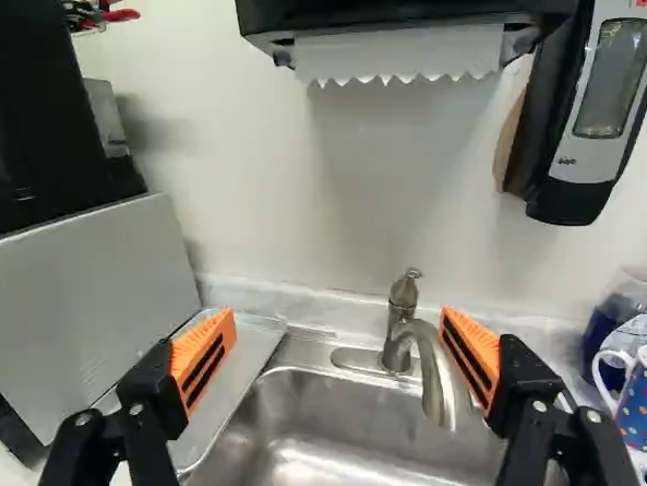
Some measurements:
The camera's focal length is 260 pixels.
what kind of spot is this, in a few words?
a sink area against a pale wall
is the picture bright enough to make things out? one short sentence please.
yes, it's well lit overall, though the black items on the left lose detail.
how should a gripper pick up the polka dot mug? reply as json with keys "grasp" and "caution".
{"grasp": "close the jaws gently around the handle or over the rim and lift it upright", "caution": "it may be breakable and might have liquid in it, so don't squeeze hard or knock the things beside it"}
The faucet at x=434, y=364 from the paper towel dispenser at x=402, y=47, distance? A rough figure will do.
32 cm
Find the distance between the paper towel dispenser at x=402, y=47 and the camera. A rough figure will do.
25 cm
